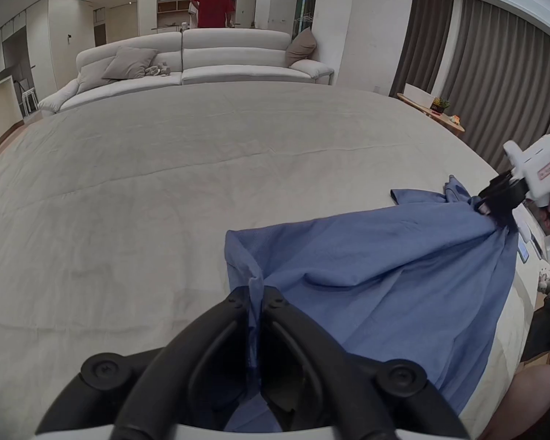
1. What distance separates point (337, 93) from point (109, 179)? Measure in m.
0.860m
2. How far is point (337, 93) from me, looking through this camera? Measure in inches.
29.2in
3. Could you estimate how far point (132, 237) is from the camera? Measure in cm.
19.7cm
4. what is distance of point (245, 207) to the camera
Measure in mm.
253mm
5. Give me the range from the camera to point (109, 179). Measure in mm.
247mm
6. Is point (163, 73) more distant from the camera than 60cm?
yep
